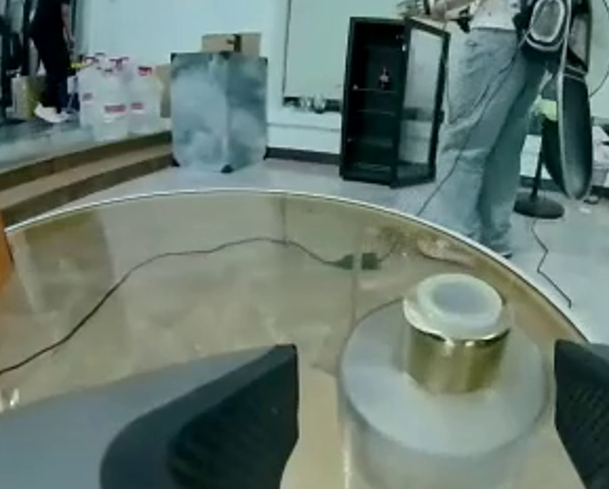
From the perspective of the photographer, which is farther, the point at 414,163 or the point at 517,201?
the point at 414,163

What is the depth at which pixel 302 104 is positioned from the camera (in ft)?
8.407

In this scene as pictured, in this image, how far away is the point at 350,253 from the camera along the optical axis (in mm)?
403

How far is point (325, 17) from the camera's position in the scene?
7.216ft

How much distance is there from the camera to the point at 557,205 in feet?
4.976

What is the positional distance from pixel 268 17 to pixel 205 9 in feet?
2.159

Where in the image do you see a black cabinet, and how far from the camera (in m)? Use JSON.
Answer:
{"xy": [386, 100], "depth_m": 1.934}

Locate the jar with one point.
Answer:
[428, 437]

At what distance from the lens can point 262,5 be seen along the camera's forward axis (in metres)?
2.210

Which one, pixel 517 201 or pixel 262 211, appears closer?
pixel 262 211

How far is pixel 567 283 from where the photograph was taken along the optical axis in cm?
93.3

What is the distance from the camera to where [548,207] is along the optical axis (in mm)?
1482

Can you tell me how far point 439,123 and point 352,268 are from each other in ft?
6.402

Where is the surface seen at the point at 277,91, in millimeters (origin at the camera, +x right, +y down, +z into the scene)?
(-283, -1236, 2533)

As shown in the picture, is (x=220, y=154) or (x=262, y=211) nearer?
(x=262, y=211)

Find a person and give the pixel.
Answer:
[498, 49]

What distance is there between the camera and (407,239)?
0.359 m

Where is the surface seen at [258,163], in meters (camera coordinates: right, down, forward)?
(-0.378, -0.620, 2.543)

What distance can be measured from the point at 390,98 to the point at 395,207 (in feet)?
2.603

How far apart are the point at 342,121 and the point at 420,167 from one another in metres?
0.639
